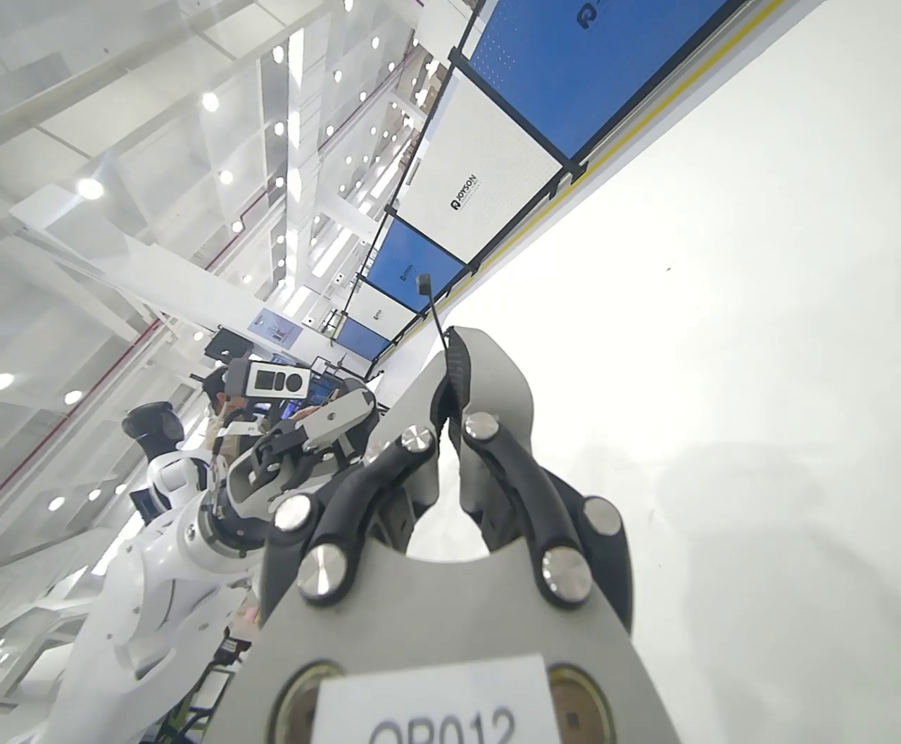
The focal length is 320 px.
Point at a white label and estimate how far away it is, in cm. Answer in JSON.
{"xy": [498, 701], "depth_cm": 4.4}
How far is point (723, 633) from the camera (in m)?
0.123
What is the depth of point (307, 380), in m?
0.317
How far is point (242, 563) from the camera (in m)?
0.243
